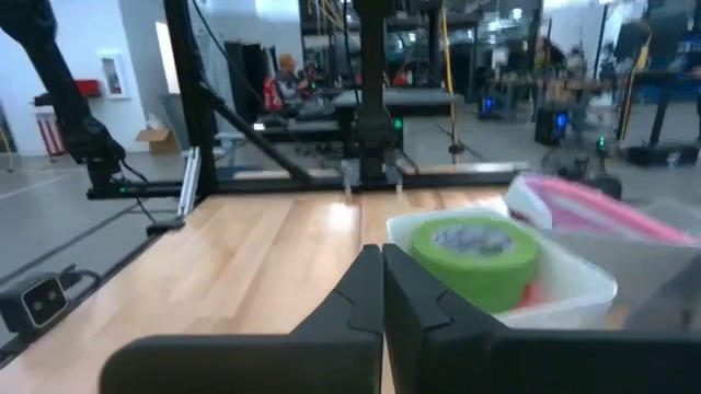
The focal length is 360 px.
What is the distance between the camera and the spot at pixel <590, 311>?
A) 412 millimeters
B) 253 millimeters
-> B
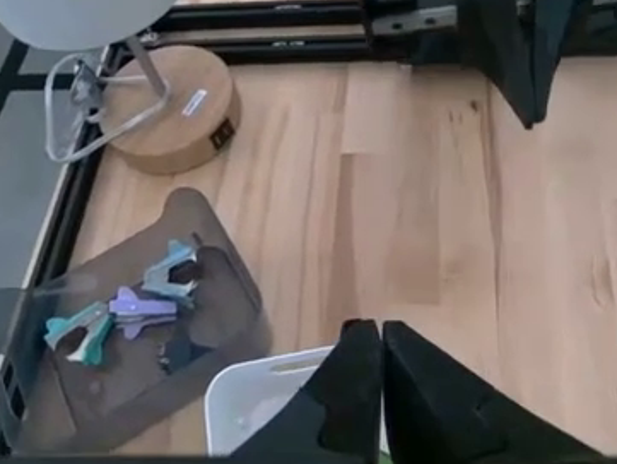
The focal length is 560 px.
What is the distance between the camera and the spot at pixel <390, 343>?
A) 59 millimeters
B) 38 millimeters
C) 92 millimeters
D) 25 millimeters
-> C
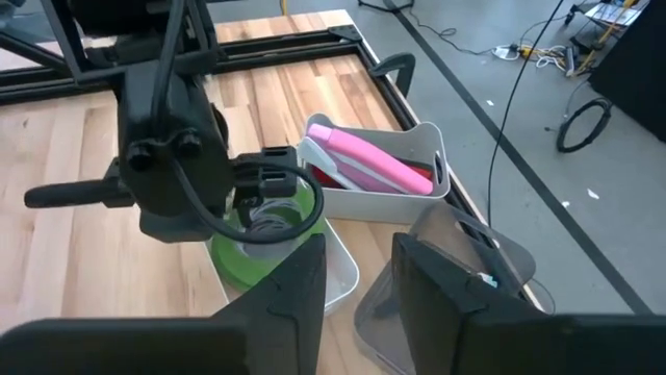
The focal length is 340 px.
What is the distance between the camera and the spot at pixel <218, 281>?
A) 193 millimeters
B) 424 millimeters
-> B
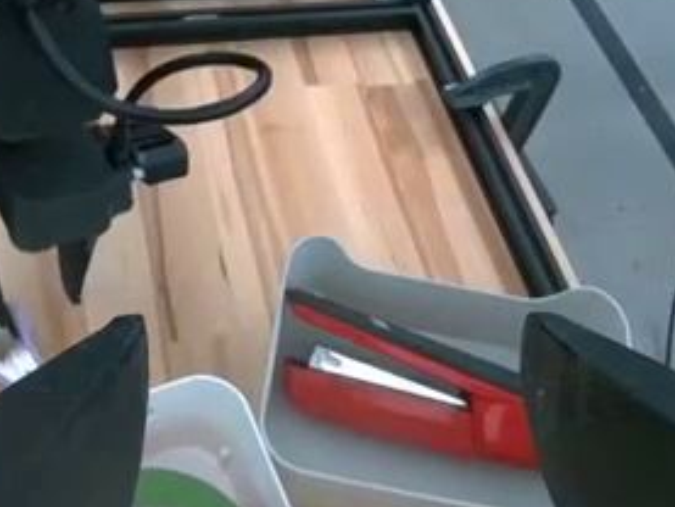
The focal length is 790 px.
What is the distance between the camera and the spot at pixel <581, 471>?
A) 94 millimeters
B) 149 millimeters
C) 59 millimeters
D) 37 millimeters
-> A
